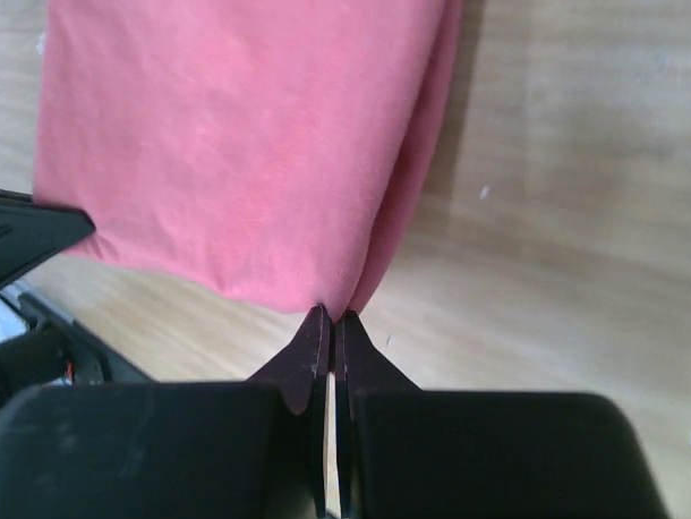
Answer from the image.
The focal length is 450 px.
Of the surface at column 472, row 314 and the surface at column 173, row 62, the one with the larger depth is the surface at column 173, row 62.
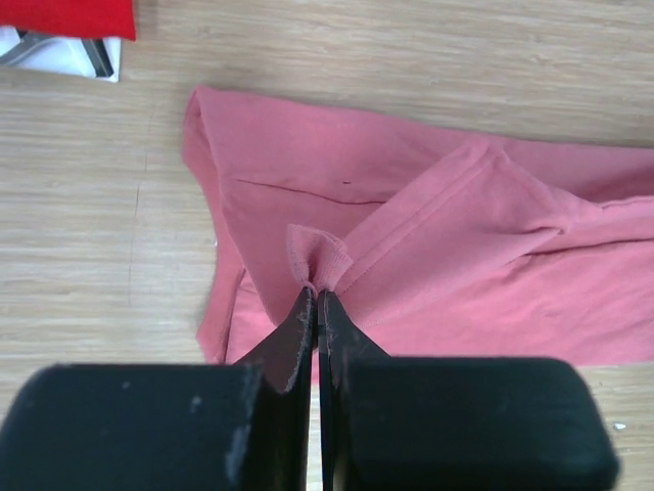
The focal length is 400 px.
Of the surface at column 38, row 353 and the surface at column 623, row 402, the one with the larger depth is the surface at column 623, row 402.
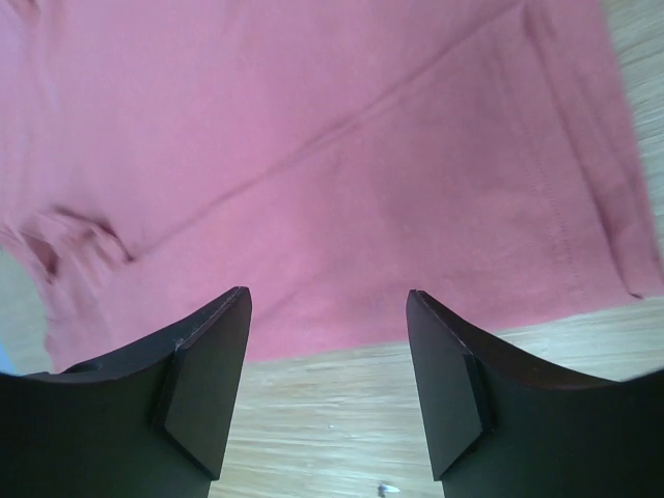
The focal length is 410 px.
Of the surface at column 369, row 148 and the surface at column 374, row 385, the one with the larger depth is the surface at column 374, row 385.
